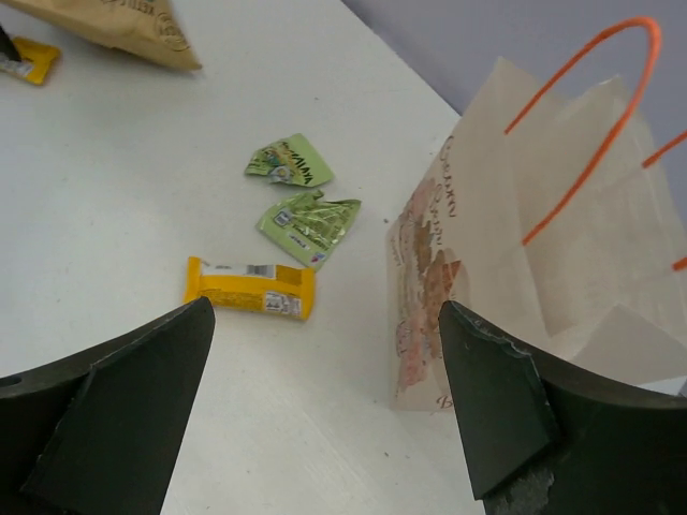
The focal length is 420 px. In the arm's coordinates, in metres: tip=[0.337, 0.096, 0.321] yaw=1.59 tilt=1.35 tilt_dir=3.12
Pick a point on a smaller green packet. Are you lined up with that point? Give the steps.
Smaller green packet: at (290, 161)
Going straight down, the gripper lands at: (275, 413)
Gap right in the image ≈ -0.008 m (measured in the arm's xy plane; from this camera angle, the point appears right of the landing spot)
Gap up in the image ≈ 0.294 m
Image right, in the arm's axes = (cos(yaw), sin(yaw)) = (cos(1.59), sin(1.59)) = (-0.019, 1.000)
Image up, in the arm's axes = (-sin(yaw), cos(yaw)) = (-1.000, -0.019)
Move = gap right * image right + gap up * image up = -0.008 * (-0.019, 1.000) + 0.294 * (-1.000, -0.019) = (-0.294, -0.014) m
Goal = tip + move = (0.337, 0.096) + (-0.294, -0.014) = (0.043, 0.082) m
Length of the move = sqrt((-0.294)^2 + (-0.014)^2) = 0.294 m
Lined up (within 0.02 m)? 0.294 >= 0.02, so no
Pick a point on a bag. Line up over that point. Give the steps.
Bag: at (575, 279)
Going straight down, the gripper lands at: (275, 413)
Gap right in the image ≈ 0.217 m
Gap up in the image ≈ 0.087 m
Image right, in the arm's axes = (cos(yaw), sin(yaw)) = (cos(1.59), sin(1.59)) = (-0.019, 1.000)
Image up, in the arm's axes = (-sin(yaw), cos(yaw)) = (-1.000, -0.019)
Move = gap right * image right + gap up * image up = 0.217 * (-0.019, 1.000) + 0.087 * (-1.000, -0.019) = (-0.091, 0.215) m
Goal = tip + move = (0.337, 0.096) + (-0.091, 0.215) = (0.246, 0.311) m
Length of the move = sqrt((-0.091)^2 + 0.215^2) = 0.233 m
Lined up to begin with (within 0.02 m)? 0.233 >= 0.02, so no
